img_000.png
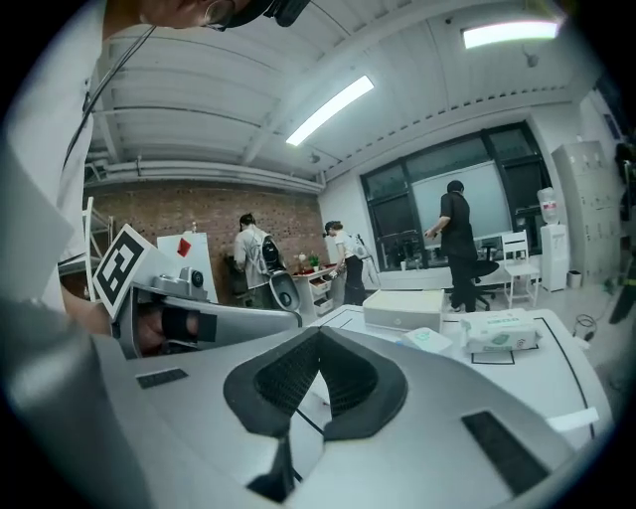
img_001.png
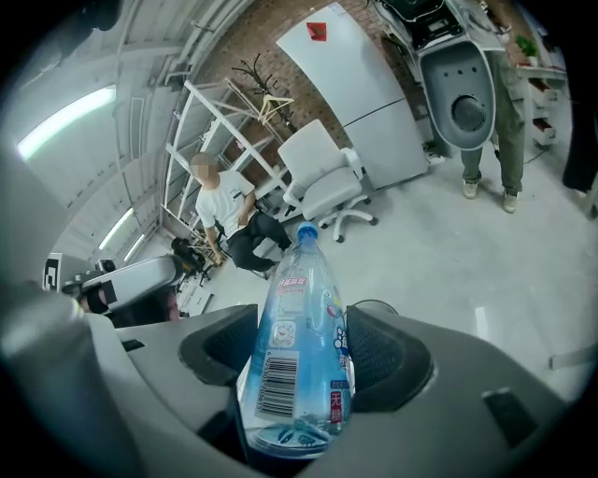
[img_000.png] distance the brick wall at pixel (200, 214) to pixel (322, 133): 220 centimeters
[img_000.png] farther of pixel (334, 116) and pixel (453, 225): pixel (334, 116)
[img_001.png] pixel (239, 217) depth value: 99 centimeters
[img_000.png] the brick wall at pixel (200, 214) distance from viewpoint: 181 centimeters
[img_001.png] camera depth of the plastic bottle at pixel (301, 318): 8 centimeters
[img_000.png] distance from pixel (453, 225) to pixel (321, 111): 176 centimeters
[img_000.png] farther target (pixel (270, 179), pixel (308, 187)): pixel (308, 187)
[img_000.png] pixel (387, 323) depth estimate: 41 centimeters
